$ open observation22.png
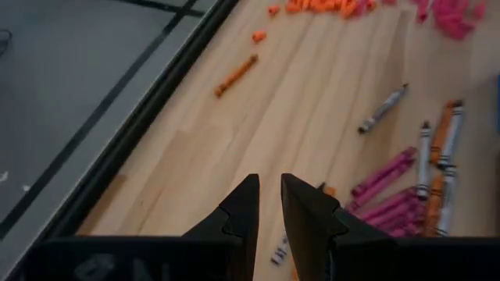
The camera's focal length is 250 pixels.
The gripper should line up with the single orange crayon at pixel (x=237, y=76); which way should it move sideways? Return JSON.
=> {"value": "left"}
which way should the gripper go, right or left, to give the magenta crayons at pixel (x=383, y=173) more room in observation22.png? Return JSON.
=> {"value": "left"}
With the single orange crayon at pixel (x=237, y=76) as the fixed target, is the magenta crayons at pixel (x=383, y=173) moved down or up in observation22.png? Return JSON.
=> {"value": "up"}
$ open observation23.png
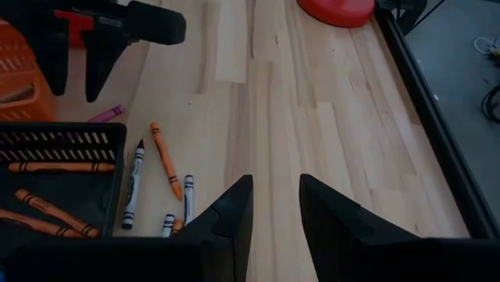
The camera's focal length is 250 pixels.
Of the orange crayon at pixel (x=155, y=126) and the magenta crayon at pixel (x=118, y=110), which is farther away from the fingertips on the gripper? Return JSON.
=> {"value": "magenta crayon"}
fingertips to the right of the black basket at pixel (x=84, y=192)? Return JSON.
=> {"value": true}
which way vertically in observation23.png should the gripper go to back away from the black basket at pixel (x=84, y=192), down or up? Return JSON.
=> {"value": "up"}
